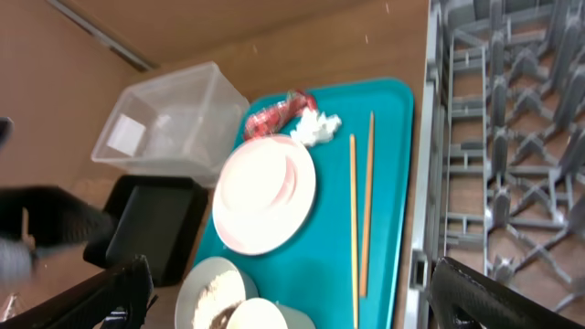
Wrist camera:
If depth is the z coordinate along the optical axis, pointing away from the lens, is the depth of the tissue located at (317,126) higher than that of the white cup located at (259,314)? yes
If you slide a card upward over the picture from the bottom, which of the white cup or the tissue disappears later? the tissue
